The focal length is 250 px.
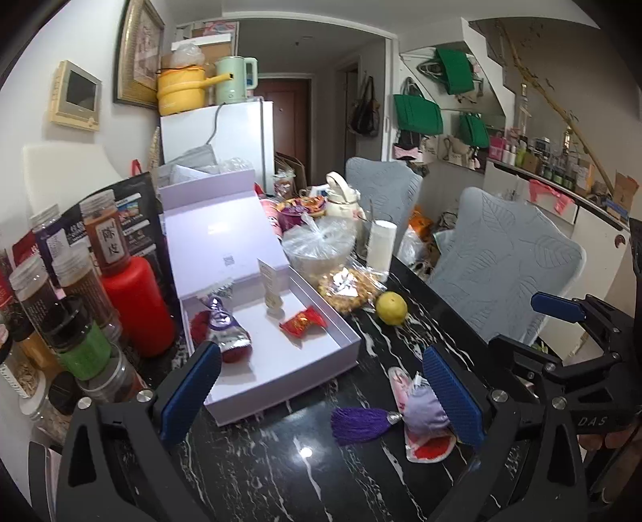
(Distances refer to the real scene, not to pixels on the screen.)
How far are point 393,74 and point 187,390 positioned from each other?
2.270 metres

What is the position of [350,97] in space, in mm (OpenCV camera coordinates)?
(391, -2224, 2560)

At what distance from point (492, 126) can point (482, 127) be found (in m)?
0.200

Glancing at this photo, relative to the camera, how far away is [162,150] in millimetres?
830

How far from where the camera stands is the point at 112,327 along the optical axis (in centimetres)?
23.9

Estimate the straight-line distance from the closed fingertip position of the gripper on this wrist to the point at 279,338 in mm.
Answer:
279

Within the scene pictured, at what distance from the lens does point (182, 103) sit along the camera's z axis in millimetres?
729

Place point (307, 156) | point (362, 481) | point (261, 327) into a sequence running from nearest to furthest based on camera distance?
point (362, 481)
point (261, 327)
point (307, 156)

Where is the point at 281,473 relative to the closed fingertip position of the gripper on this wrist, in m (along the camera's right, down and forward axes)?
(-0.044, 0.197, 0.079)

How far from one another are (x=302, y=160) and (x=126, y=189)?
3900 mm

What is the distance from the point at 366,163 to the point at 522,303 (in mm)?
796

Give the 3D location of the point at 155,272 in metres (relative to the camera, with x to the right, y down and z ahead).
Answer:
(-0.316, 0.002, 0.399)

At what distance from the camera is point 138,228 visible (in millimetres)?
354

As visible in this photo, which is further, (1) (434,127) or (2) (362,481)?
(1) (434,127)

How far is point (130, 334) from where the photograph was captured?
29.0 cm

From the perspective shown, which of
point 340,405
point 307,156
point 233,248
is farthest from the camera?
point 307,156

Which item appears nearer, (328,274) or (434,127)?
(328,274)

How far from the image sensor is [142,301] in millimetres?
295

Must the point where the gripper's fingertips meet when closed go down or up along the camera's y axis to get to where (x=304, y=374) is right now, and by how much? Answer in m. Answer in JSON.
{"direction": "down", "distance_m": 0.094}

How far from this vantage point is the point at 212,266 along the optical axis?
429 millimetres

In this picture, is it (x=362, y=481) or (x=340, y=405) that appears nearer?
(x=362, y=481)

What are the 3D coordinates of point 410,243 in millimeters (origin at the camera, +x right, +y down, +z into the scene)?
(717, -218, 1839)

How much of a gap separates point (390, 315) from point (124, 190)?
1.707ft

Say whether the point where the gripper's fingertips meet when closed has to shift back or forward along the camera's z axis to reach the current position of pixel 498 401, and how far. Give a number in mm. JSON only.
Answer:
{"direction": "back", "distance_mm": 71}

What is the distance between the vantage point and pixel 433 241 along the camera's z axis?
6.253 ft

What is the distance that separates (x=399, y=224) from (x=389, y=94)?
1585mm

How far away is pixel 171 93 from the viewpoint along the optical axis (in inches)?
26.55
